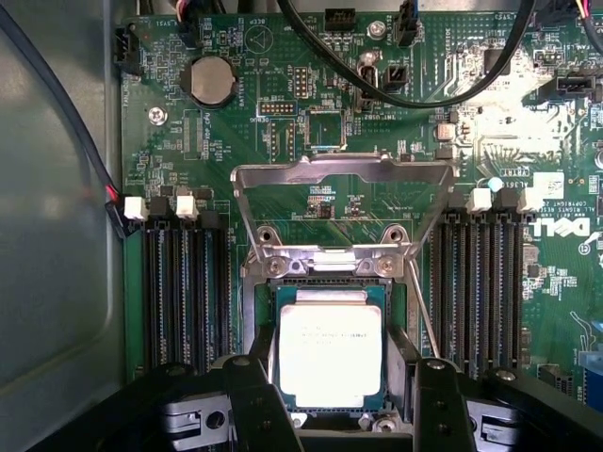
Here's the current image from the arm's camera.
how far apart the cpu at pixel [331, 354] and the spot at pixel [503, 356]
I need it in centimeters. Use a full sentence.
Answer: Going straight from the cpu at pixel [331, 354] to the spot at pixel [503, 356] covers 7.5 cm.
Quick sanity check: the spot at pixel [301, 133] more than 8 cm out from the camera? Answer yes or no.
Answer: yes
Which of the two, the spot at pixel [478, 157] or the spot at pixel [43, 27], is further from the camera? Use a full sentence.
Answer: Of the spot at pixel [478, 157] and the spot at pixel [43, 27], the one farther from the camera is the spot at pixel [478, 157].
